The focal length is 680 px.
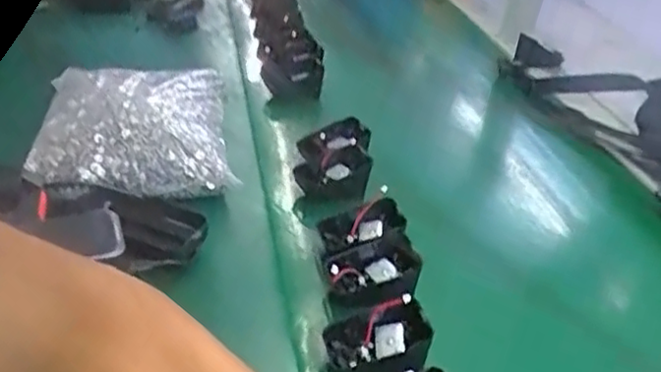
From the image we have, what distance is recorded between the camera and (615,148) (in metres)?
0.775

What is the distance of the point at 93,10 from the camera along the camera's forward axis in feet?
3.392

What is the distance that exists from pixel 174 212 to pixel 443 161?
474 millimetres

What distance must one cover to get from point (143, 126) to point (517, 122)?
16.63 inches

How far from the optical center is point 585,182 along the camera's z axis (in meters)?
0.746

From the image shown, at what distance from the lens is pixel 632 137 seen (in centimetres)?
80.4

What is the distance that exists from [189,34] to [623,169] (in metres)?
0.585

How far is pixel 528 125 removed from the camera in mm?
777

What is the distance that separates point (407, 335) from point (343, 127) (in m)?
0.278

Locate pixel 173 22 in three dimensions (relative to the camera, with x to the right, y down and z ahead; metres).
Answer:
(-0.220, -0.230, 0.957)

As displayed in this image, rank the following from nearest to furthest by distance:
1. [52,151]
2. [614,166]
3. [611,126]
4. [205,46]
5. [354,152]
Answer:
[52,151], [354,152], [614,166], [611,126], [205,46]

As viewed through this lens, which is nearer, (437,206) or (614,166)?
(614,166)

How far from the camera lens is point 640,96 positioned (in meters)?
0.784

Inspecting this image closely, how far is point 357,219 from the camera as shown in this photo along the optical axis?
0.582m

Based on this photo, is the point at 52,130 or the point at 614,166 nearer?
the point at 52,130

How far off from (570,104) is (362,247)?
0.450 meters

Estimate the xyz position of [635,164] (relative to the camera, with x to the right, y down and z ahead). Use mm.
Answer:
(321, -22, 717)

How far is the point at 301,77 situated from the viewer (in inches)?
34.22

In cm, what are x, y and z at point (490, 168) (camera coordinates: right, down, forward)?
(19.9, -2.1, 84.9)

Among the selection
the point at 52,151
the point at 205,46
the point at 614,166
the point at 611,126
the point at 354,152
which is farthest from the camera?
the point at 205,46

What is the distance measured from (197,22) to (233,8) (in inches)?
2.73

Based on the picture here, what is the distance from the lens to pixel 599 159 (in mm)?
753

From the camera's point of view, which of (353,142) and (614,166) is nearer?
(353,142)
